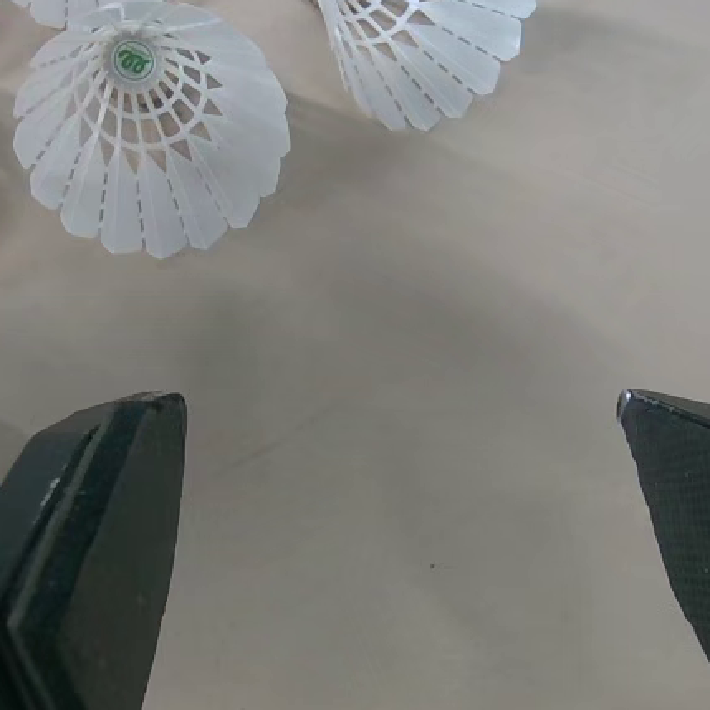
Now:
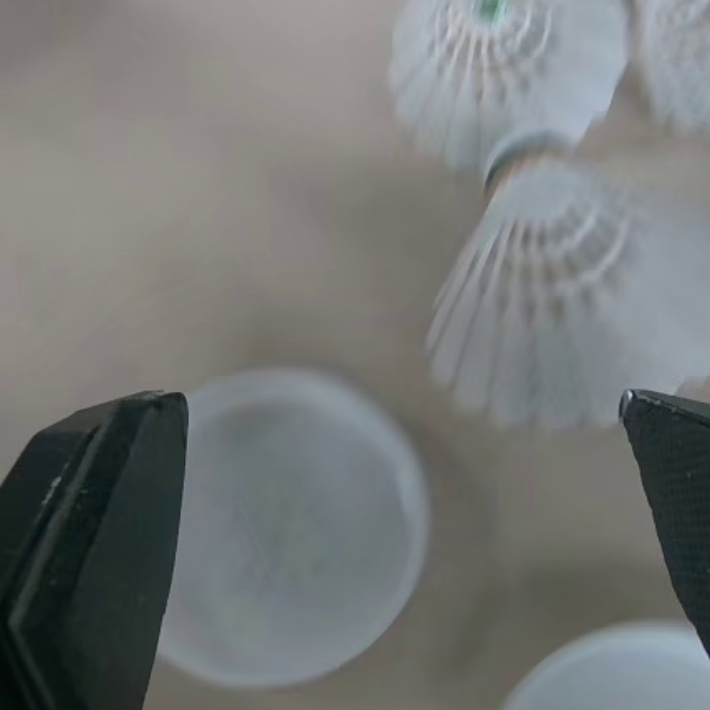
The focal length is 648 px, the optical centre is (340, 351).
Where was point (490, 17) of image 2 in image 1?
out of view
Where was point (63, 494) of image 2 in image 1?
on the gripper
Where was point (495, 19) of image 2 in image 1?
out of view
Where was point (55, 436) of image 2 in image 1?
on the gripper
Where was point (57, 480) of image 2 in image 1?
on the gripper
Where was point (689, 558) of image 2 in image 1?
on the gripper
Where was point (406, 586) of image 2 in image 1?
out of view
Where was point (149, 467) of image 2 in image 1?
on the gripper
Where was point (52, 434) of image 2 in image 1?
on the gripper
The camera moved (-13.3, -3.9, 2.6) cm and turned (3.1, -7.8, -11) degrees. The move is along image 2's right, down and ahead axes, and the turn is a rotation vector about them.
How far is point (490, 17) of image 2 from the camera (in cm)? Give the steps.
In image 1: out of view, so can't triangulate
Depth ≈ 24.5 cm
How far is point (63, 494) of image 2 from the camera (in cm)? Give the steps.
In image 1: it moves with the camera, so can't triangulate
Depth ≈ 6.4 cm
